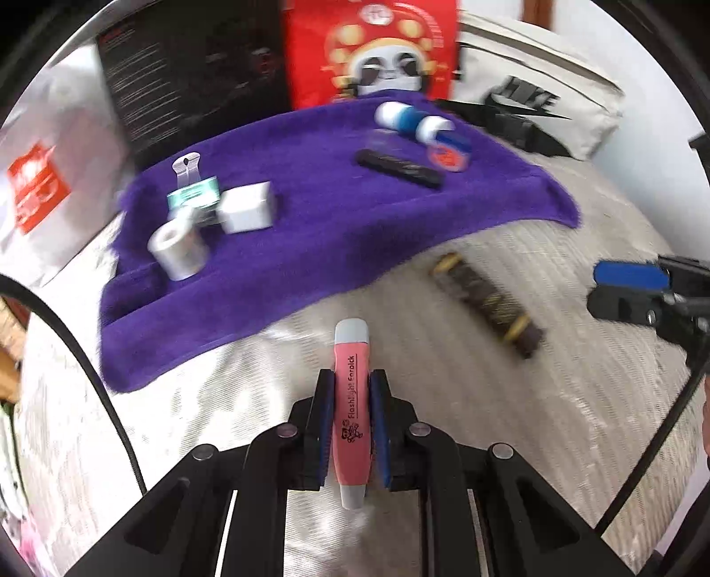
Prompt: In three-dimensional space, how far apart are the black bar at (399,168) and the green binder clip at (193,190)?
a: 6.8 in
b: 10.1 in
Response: a

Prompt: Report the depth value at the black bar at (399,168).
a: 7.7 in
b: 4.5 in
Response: a

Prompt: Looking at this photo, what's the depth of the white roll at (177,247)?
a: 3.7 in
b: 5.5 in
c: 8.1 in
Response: b

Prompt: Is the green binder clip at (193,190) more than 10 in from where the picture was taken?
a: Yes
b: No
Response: b

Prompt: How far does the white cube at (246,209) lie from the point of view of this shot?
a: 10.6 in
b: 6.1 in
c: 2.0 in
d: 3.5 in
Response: b

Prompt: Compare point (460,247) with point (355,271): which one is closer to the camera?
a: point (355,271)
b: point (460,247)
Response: a

